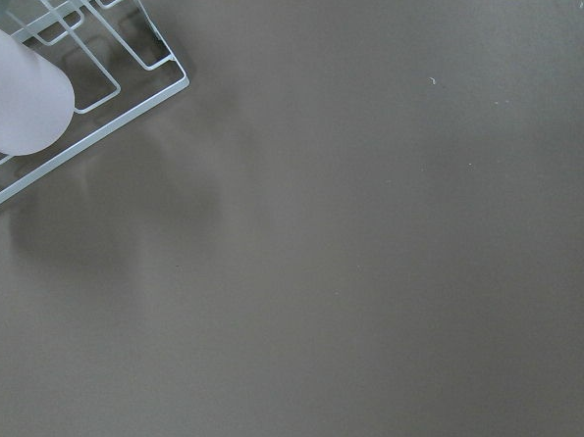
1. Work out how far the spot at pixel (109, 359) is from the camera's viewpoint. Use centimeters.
I'd estimate 38.6 cm.
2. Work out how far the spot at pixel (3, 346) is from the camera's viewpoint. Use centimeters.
I'd estimate 38.9 cm.
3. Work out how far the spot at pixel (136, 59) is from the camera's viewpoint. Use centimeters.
I'd estimate 39.6 cm.
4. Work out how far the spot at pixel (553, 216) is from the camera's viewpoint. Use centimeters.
I'd estimate 40.1 cm.
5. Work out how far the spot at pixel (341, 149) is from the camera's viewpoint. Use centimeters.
I'd estimate 41.3 cm.
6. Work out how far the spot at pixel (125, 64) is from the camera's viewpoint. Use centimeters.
I'd estimate 42.6 cm.
